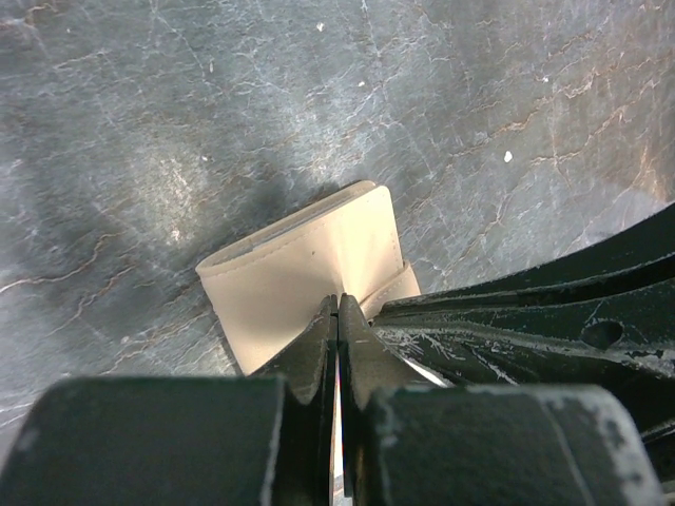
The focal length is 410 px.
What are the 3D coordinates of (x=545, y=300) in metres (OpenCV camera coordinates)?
(0.060, 0.014, 0.122)

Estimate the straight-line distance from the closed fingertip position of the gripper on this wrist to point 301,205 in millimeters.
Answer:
41

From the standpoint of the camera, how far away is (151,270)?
0.415ft

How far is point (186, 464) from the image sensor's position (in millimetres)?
30

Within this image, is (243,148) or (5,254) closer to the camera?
(5,254)

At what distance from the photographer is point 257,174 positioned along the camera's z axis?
0.14m

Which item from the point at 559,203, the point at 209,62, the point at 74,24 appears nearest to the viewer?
the point at 74,24

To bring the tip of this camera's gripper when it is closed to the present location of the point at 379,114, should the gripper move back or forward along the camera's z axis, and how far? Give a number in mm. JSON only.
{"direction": "forward", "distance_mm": 21}

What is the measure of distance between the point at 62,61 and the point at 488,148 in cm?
19.0

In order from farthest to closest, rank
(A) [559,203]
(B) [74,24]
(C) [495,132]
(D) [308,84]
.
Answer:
(A) [559,203]
(C) [495,132]
(D) [308,84]
(B) [74,24]

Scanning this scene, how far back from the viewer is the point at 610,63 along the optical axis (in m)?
0.29

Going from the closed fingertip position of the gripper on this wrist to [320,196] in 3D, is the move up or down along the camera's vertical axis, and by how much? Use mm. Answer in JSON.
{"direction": "up", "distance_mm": 42}

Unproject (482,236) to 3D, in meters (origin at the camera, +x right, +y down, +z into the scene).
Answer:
(0.078, -0.010, 0.232)

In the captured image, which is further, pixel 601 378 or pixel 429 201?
pixel 429 201

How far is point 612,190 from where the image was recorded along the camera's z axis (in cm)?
33.6

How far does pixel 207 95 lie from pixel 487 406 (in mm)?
125

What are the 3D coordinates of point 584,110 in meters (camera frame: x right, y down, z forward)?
(0.166, -0.099, 0.281)

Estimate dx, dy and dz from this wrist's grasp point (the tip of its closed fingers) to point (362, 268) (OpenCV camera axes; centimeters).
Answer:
(0.9, -1.4, 1.2)

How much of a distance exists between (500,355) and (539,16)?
0.20 metres

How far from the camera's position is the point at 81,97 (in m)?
0.11

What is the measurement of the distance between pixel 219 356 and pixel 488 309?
3.66 inches

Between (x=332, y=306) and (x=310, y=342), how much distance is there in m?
0.04

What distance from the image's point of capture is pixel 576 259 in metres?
0.12

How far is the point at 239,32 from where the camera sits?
129mm

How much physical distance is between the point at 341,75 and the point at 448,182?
0.263 feet

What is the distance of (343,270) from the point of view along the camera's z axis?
15.6 cm

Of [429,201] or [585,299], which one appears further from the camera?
[429,201]
